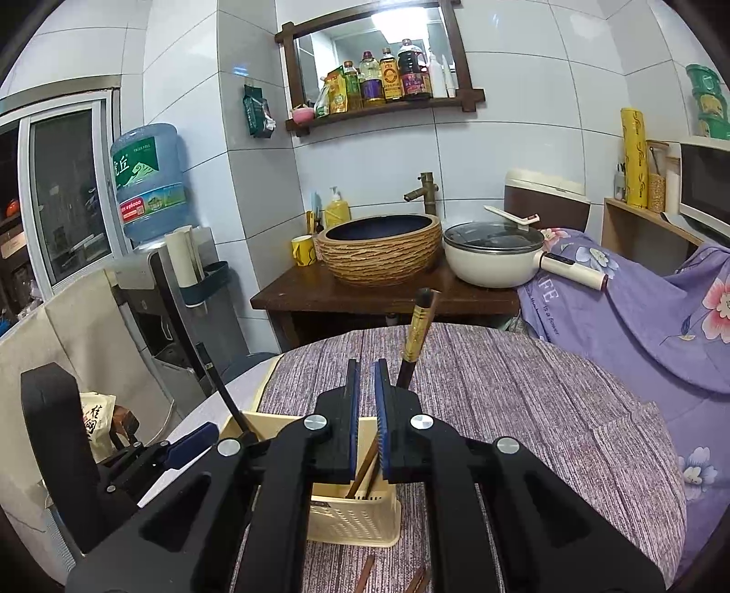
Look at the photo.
The estimated distance from the surface at (153,397) to the surface at (230,102) is 1171 mm.
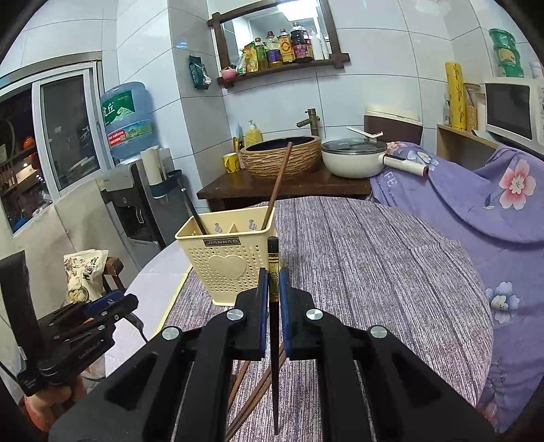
The estimated distance from the surface at (291,250) to the surface at (243,225) is 166 mm.
